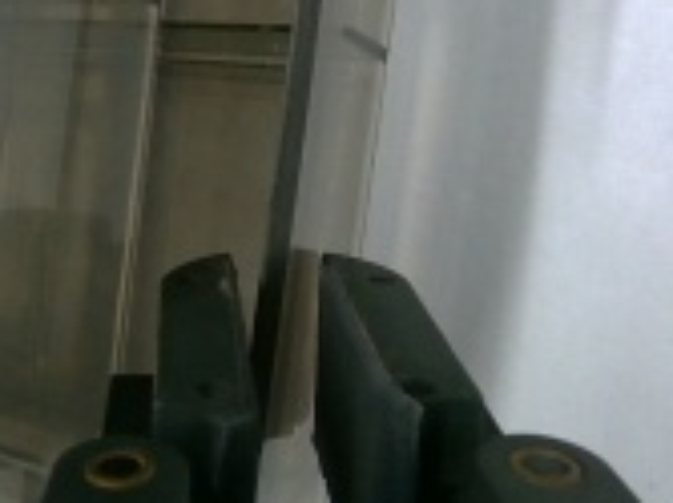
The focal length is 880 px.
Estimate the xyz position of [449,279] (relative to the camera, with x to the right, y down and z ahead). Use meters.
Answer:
(0.020, 0.005, 0.162)

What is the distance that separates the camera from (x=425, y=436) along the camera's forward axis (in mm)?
79

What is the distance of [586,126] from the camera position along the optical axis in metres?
0.154

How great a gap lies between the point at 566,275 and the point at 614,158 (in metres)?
0.021

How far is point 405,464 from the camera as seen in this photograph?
3.08 inches

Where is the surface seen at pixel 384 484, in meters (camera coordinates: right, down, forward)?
(0.004, 0.021, 0.079)

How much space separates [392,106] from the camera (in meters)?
0.164

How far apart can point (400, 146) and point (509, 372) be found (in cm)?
4.5

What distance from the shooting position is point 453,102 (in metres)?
0.161

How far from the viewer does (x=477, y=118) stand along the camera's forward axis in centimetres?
16.0

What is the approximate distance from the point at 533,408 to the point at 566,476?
8.7 cm

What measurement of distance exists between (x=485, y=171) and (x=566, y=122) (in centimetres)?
1.5

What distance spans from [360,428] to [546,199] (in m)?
0.083

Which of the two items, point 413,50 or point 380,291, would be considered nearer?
point 380,291

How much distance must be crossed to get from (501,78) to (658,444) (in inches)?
2.63

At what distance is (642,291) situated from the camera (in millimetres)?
152

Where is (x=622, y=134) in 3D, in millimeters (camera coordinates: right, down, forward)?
(46, -19, 152)

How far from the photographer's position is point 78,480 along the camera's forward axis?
0.217 ft

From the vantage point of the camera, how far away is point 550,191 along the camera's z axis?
156mm
